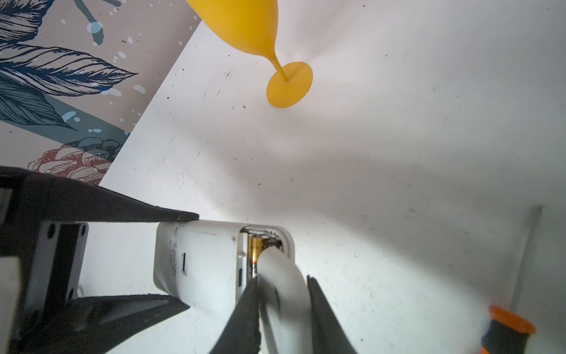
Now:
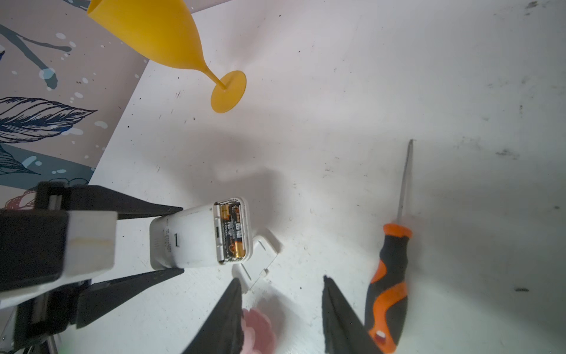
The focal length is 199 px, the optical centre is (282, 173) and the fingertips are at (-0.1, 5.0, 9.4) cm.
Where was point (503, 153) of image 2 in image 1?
out of view
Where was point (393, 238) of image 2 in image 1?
[506, 330]
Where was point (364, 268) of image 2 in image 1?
[451, 345]
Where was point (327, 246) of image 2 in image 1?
[402, 302]
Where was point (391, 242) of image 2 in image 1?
[502, 334]
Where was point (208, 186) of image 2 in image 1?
[255, 188]
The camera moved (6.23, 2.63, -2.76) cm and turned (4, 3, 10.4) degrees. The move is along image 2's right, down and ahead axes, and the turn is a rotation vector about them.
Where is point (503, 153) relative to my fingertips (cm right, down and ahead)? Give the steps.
In image 1: out of view, so can't triangulate
Depth by eye ≈ 14.5 cm
Right of the camera = (x - centre x) * depth / focal length = (503 - 282) * 14.5 / 199 = 16.1 cm
Down from the camera = (y - centre y) * depth / focal length = (153 - 173) * 14.5 / 199 = -1.5 cm
Offset = (right, down, depth) - fingertips = (16.1, -1.5, 14.5) - (-0.1, 5.0, 9.4) = (16.2, -6.5, 5.1) cm
Is that point where the fingertips would close? no
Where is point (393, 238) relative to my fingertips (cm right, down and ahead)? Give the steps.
In image 1: (506, 330)
Lens distortion: small
Without the rotation = (506, 330) rotated by (-4, -3, -10.4) degrees = (519, 300)
Parallax in x = 519 - 393 = 126 px
Pixels from centre = 519 - 282 = 237 px
Depth = (focal length * move right - pixels from centre * move ahead) / parallax = (199 * 6.23 - 237 * (-2.76)) / 126 = (1239.77 - (-654.12)) / 126 = 1893.89 / 126 = 15.0 cm
Right of the camera ≈ 8.4 cm
Down from the camera ≈ 4.6 cm
Offset = (right, down, depth) - fingertips = (8.4, 4.6, 15.0) - (-0.1, 5.0, 9.4) = (8.5, -0.4, 5.6) cm
Is that point where the fingertips would close? no
